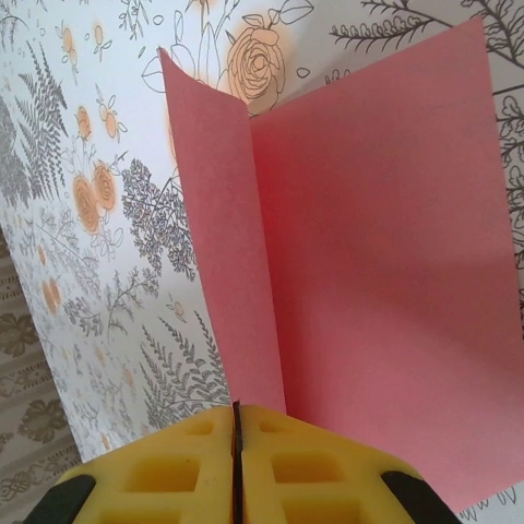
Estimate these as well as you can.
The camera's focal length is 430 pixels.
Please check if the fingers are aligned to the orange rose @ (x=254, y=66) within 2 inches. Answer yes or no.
No
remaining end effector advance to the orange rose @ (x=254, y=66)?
The orange rose @ (x=254, y=66): 8 centimeters.
